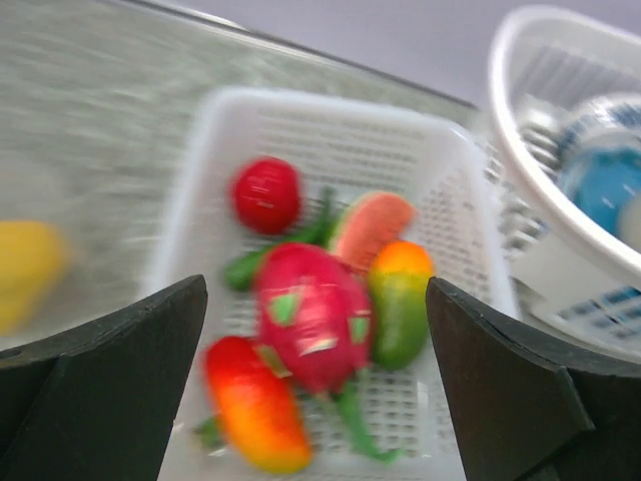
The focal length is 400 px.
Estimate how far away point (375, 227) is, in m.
0.393
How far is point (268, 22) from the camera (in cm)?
59.3
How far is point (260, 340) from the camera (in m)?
0.301
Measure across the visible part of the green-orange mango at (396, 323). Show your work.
Real span: about 12.0 cm
Endpoints: (393, 369), (403, 240)
Span in the image = sqrt((403 - 393)^2 + (369 - 240)^2) = 129 px
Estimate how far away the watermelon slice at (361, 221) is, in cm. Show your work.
Real span: about 5.4 cm
Endpoints: (346, 209), (389, 243)
Span in the image = sqrt((389 - 346)^2 + (243 - 209)^2) = 55 px
Distance from the camera = focal length * real span / span in the image = 400 * 5.4 / 55 = 39.3 cm
